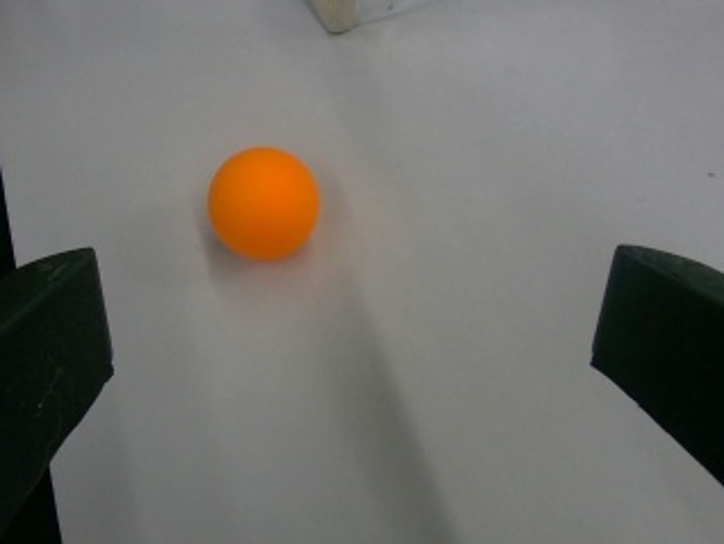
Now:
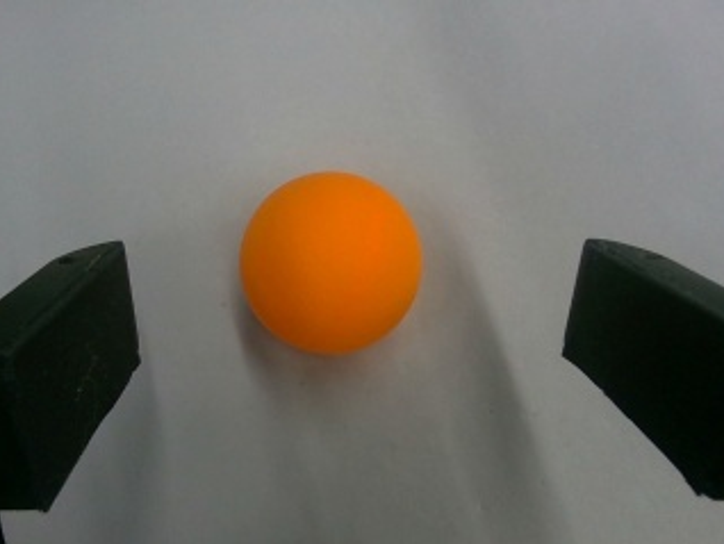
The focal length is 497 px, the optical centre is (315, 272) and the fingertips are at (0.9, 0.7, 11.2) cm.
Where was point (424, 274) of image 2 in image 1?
[322, 209]
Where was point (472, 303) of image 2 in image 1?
[358, 234]
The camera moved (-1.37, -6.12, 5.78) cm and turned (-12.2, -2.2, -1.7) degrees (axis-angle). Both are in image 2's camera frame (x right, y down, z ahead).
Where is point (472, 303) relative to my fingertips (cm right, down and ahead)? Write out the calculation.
Match in image 1: (358, 234)
Lens distortion: small
With the camera's turn undone = (358, 234) rotated by (12.2, 2.2, 1.7) degrees = (382, 125)
Shift in y = 125 - 303 = -178 px
Pixels from centre = 125 - 272 = -147 px
Depth = (focal length * move down - pixels from centre * move ahead) / shift = (497 * (-6.12) - (-147) * 5.78) / (-178) = (-3041.64 - (-849.66)) / (-178) = -2191.98 / (-178) = 12.3 cm
Right of the camera = (x - centre x) * depth / focal length = (472 - 315) * 12.3 / 497 = 3.9 cm
Down from the camera = (y - centre y) * depth / focal length = (303 - 272) * 12.3 / 497 = 0.8 cm
Offset = (right, down, depth) - fingertips = (3.9, 0.8, 12.3) - (0.9, 0.7, 11.2) = (3.0, 0.1, 1.1) cm
Would closing now pinch that exact spot? maybe
